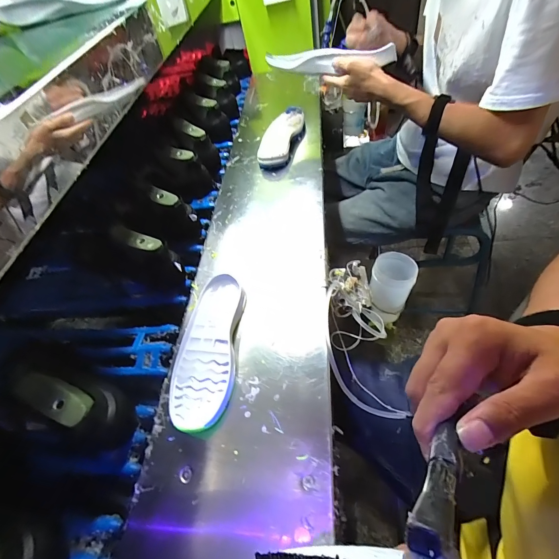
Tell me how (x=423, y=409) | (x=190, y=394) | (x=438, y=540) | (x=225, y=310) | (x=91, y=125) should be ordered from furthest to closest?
(x=91, y=125) → (x=225, y=310) → (x=190, y=394) → (x=423, y=409) → (x=438, y=540)

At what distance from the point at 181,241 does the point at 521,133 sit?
65.1 cm

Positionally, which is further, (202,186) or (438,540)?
(202,186)

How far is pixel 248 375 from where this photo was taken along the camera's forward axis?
447mm

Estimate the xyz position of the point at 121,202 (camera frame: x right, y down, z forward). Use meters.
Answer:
(-0.364, -0.178, 0.723)

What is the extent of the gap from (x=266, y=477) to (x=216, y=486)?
2.40 inches

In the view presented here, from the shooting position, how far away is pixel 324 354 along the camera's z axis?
44.5 centimetres

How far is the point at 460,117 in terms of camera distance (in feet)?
1.700

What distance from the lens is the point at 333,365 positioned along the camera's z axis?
17.43 inches

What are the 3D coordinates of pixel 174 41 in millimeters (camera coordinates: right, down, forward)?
(-358, -809, 1067)

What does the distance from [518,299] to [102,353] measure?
1158 millimetres

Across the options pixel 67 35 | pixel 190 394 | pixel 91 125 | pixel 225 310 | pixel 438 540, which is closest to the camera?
pixel 438 540

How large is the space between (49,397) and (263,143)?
2.240 ft

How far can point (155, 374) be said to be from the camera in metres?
0.521

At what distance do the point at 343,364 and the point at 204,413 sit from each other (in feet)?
0.779

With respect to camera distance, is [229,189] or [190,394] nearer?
[190,394]

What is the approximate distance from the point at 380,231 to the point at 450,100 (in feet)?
1.031

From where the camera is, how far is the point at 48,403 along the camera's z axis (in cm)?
39.4

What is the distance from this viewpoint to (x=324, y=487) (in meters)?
0.351

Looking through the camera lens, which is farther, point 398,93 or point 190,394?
point 398,93

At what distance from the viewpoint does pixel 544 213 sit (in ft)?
4.453

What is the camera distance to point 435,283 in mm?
1229

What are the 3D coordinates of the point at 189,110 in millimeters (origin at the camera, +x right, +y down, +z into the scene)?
(-267, -504, 933)
